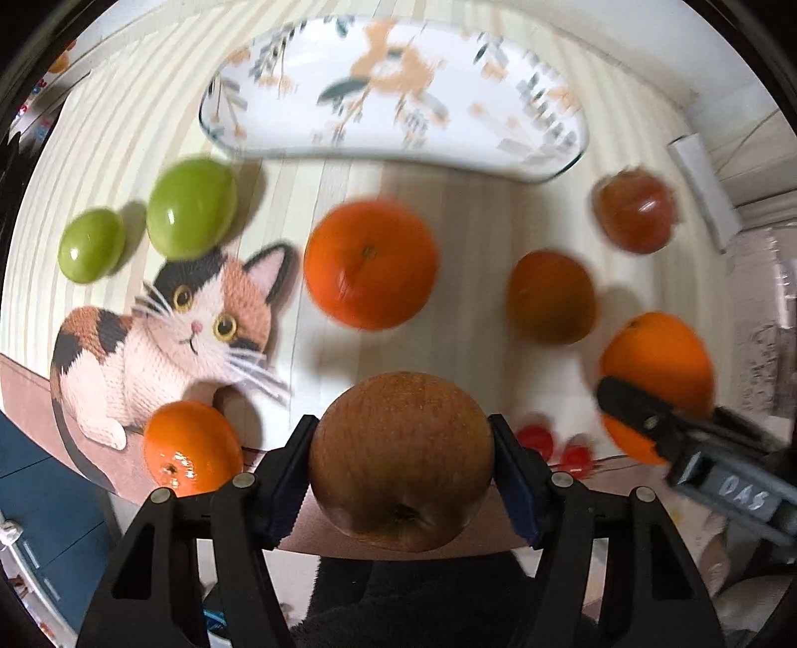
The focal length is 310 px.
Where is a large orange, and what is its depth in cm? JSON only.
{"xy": [372, 259], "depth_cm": 12.3}
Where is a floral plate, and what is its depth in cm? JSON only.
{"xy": [344, 86], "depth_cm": 16.2}
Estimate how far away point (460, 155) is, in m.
0.167
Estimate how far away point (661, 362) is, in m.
0.108
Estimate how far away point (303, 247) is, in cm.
16.8
